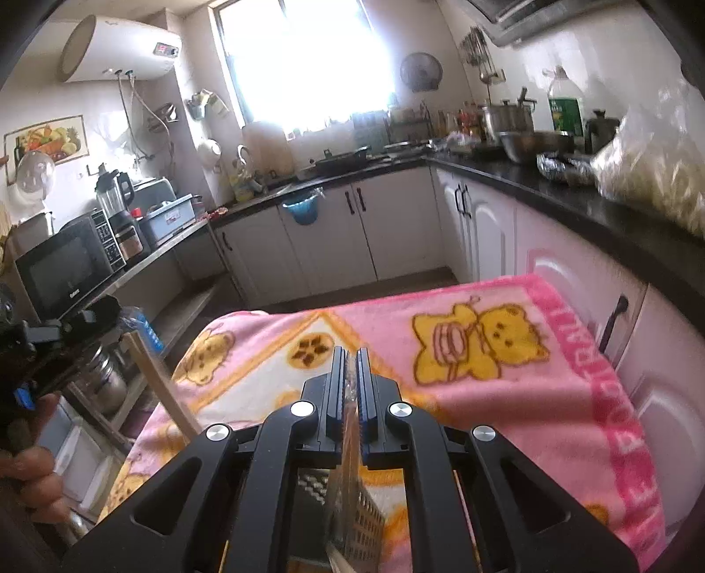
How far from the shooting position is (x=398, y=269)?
4.982ft

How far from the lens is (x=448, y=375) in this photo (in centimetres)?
33.7

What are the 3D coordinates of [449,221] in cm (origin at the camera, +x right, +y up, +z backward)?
(46.7, 32.0, -118.6)

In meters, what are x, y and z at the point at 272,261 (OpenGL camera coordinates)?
(-0.443, 0.164, -1.513)

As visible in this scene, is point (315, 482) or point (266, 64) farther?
point (266, 64)

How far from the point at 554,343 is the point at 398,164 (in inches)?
45.33

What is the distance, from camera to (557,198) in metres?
0.324

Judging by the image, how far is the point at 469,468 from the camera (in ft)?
0.204

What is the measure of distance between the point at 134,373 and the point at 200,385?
68.5 cm

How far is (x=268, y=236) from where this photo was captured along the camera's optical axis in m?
1.442

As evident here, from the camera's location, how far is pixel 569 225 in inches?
12.42

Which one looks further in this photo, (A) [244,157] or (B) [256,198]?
(B) [256,198]

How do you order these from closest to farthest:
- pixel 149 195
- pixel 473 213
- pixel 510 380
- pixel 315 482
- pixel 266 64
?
pixel 315 482 → pixel 510 380 → pixel 473 213 → pixel 149 195 → pixel 266 64

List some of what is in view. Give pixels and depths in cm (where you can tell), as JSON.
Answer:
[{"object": "wooden chopstick", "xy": [154, 379]}, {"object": "pale chopstick", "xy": [348, 476], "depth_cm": 10.4}, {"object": "pink bear-print blanket", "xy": [507, 353], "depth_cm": 33.1}]

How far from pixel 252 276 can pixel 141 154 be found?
114.5 centimetres

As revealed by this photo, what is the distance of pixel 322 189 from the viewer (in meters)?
1.274

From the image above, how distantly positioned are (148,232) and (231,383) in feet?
3.288

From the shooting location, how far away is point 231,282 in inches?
60.66
